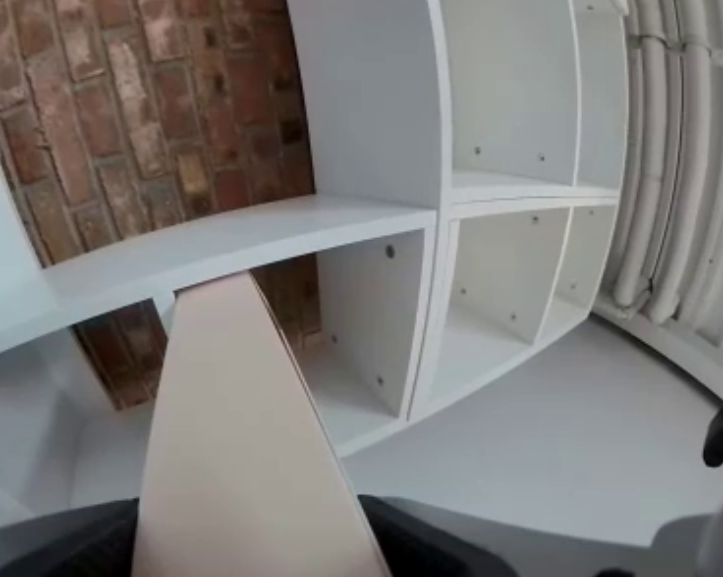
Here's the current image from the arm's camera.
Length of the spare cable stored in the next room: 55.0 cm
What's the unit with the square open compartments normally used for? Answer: storing or displaying items
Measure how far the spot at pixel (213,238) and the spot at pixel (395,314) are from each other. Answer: About 21.3 cm.
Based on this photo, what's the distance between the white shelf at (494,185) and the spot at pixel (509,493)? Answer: About 65.2 cm.
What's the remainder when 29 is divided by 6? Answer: it's 5
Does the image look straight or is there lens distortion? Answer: noticeable wide-angle distortion
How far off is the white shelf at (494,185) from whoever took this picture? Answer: About 34.1 cm.
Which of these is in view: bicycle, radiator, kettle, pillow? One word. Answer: Radiator
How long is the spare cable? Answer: The spare cable is 55.0 cm long.
